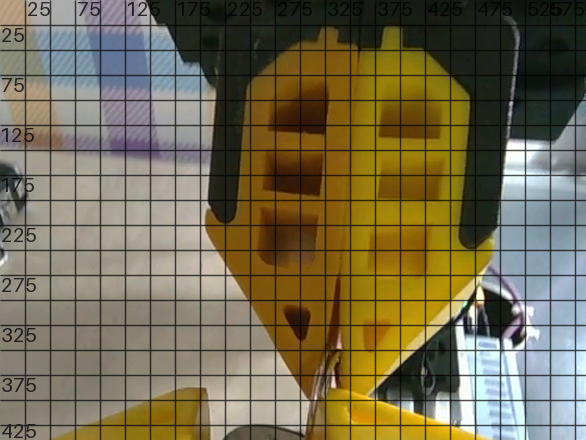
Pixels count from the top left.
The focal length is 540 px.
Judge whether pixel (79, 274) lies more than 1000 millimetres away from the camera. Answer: No
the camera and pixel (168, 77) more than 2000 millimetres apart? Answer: No
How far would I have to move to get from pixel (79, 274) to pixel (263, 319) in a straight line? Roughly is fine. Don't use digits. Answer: Five hundred forty-nine millimetres
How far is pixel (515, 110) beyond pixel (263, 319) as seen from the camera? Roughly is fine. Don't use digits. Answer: Forty-one millimetres
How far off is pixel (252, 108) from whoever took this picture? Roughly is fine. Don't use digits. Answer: Ninety-seven millimetres
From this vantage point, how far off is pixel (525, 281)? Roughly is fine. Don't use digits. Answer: Five hundred ninety-two millimetres
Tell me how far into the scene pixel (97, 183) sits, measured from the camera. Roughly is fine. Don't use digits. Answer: Seven hundred thirty-eight millimetres
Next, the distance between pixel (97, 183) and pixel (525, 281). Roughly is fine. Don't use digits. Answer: Five hundred fifty-three millimetres
